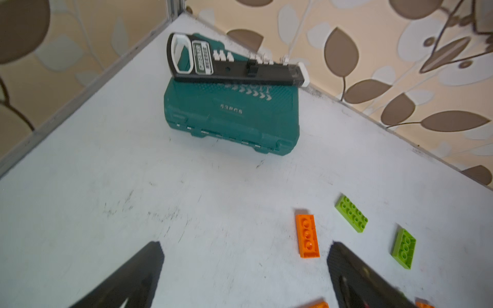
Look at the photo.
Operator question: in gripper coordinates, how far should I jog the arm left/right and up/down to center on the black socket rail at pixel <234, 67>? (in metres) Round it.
0.02 meters to the left, then 0.08 meters up
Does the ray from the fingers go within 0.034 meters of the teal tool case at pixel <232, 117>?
Yes
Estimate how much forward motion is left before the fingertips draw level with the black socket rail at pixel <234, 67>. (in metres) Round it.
0.30 meters
